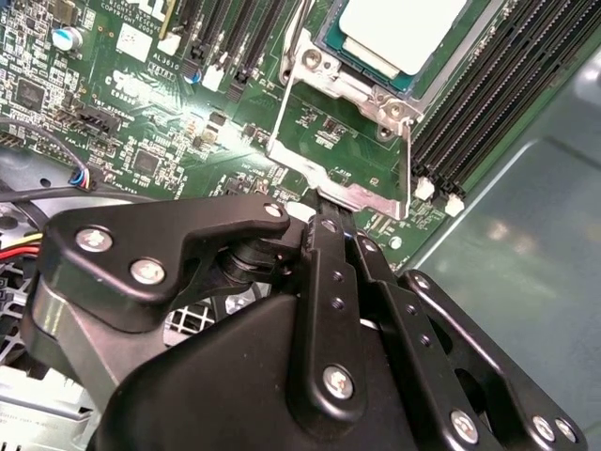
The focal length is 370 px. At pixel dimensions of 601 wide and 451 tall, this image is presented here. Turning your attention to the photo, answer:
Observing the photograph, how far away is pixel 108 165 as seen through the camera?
193 mm

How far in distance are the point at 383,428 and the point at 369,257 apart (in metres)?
0.061

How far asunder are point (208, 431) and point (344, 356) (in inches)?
1.08

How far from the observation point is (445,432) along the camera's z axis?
0.063 m

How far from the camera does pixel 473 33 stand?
0.165 metres

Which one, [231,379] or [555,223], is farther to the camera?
[555,223]

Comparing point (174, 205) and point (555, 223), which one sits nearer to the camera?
point (174, 205)

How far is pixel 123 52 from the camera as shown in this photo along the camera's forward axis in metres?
0.165

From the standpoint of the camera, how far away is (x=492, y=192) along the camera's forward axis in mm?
197

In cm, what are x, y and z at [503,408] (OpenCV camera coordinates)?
(4.8, 4.3, 8.6)

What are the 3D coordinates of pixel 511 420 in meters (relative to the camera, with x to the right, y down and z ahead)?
(0.047, 0.044, 0.082)

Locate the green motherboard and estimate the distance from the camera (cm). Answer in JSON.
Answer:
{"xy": [142, 123], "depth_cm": 18.2}

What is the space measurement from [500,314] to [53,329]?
167 mm

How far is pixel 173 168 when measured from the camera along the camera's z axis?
19.5cm

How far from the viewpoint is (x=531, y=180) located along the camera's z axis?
6.94 inches

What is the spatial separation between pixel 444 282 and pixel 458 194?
0.157 ft

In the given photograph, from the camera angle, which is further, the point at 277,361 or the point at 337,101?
the point at 337,101

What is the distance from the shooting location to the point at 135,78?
171mm
